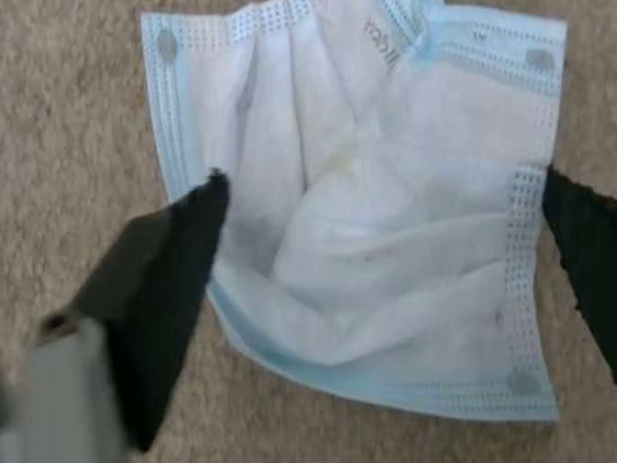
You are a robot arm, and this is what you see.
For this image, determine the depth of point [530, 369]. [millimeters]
115 mm
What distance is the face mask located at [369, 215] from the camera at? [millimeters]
118 mm
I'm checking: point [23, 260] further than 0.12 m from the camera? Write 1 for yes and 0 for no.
1
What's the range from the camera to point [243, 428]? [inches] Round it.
5 in
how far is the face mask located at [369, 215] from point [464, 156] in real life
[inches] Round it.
1 in
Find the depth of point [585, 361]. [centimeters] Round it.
12 cm
